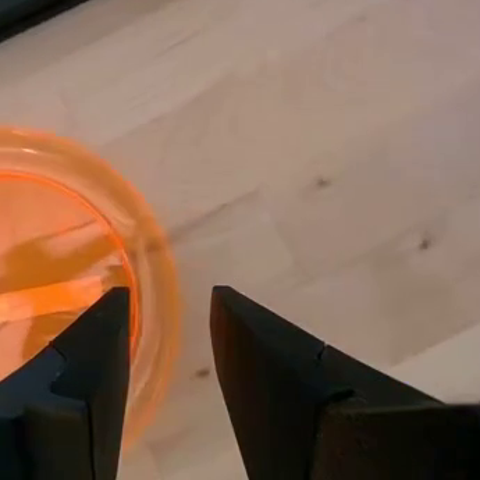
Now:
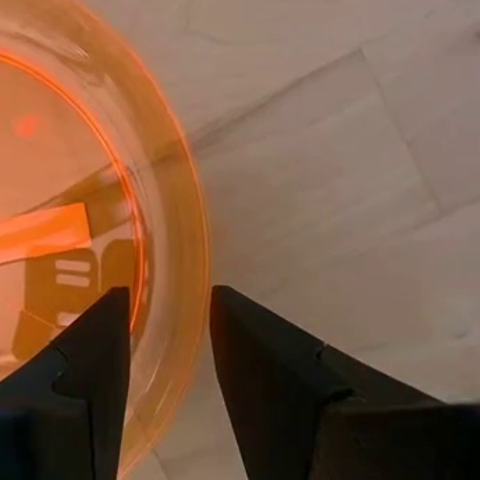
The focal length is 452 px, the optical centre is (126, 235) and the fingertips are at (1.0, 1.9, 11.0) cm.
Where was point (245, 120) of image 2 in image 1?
[196, 227]
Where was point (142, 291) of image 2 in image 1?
[137, 325]
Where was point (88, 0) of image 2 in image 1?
[100, 154]
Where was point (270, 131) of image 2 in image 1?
[211, 233]
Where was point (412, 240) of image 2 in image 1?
[296, 295]
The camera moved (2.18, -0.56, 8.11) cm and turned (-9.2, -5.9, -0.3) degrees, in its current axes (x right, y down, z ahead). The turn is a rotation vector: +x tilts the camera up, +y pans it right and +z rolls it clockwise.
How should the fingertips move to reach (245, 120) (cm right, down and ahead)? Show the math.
Match in image 1: (196, 227)
Lens distortion: small
With the camera's turn undone = (196, 227) rotated by (9.2, 5.9, 0.3) degrees = (246, 153)
Shift in y = 153 - 120 = 33 px
Pixels from centre = 153 - 235 = -82 px
Depth = (focal length * move down - pixels from centre * move ahead) / shift = (452 * (-0.56) - (-82) * 8.11) / 33 = (-253.12 - (-665.02)) / 33 = 411.9 / 33 = 12.5 cm
Right of the camera = (x - centre x) * depth / focal length = (245 - 126) * 12.5 / 452 = 3.3 cm
Down from the camera = (y - centre y) * depth / focal length = (120 - 235) * 12.5 / 452 = -3.2 cm
From the fingertips = (right, down, depth) - fingertips = (3.3, -3.2, 12.5) - (1.0, 1.9, 11.0) = (2.3, -5.1, 1.5) cm
Between the fingers? no
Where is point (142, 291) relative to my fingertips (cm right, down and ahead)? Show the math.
Match in image 1: (137, 325)
Lens distortion: small
With the camera's turn undone = (137, 325) rotated by (9.2, 5.9, 0.3) degrees = (183, 252)
Shift in x = 183 - 142 = 41 px
Pixels from centre = 183 - 126 = 57 px
Depth = (focal length * move right - pixels from centre * move ahead) / shift = (452 * 2.18 - 57 * 8.11) / 41 = (985.36 - 462.27) / 41 = 523.09 / 41 = 12.8 cm
Right of the camera = (x - centre x) * depth / focal length = (142 - 126) * 12.8 / 452 = 0.5 cm
Down from the camera = (y - centre y) * depth / focal length = (291 - 235) * 12.8 / 452 = 1.6 cm
From the fingertips = (right, down, depth) - fingertips = (0.5, 1.6, 12.8) - (1.0, 1.9, 11.0) = (-0.5, -0.3, 1.8) cm
Between the fingers? no
